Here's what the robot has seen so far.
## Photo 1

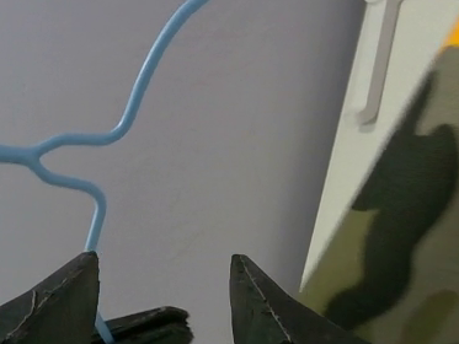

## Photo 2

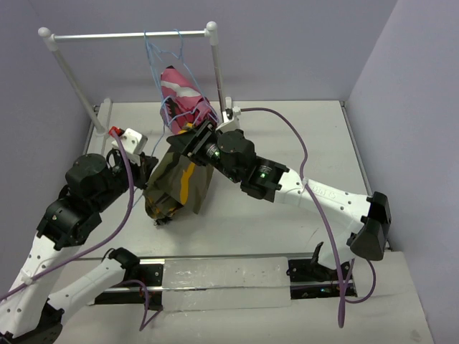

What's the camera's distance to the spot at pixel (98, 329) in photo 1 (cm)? 18.8
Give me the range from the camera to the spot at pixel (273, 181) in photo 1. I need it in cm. 70.6
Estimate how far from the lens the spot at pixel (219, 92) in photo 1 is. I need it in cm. 66.2
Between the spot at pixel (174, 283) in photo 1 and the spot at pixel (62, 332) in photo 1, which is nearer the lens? spot at pixel (62, 332) in photo 1
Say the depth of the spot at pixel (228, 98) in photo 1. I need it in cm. 66.8
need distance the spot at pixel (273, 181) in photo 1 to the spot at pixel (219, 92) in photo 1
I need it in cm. 14.9
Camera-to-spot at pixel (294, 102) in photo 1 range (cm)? 71.0
